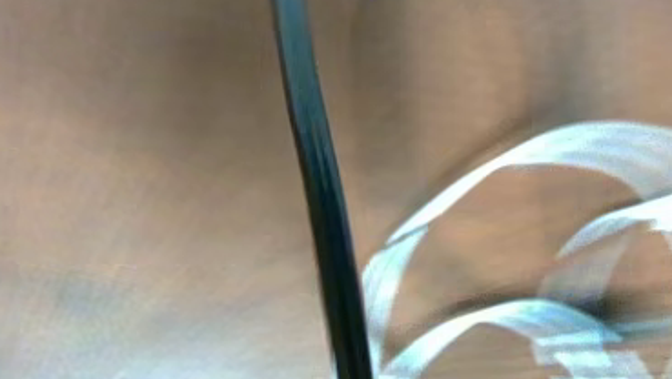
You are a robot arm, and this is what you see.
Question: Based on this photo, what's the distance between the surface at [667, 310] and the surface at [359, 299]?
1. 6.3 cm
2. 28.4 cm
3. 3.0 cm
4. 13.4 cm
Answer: 4.

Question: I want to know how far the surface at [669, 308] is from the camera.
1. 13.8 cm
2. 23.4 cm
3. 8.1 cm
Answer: 2.

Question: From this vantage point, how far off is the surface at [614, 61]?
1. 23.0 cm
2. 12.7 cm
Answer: 1.

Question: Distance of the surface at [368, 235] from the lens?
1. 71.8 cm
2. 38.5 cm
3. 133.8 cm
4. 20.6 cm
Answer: 4.

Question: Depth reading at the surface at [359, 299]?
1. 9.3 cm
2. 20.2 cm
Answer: 2.

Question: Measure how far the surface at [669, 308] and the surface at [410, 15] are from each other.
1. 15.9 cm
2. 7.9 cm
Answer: 1.

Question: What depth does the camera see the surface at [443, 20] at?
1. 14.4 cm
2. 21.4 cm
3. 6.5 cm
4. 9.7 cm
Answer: 2.

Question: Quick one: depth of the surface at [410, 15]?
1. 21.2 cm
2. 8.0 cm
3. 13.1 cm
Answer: 1.

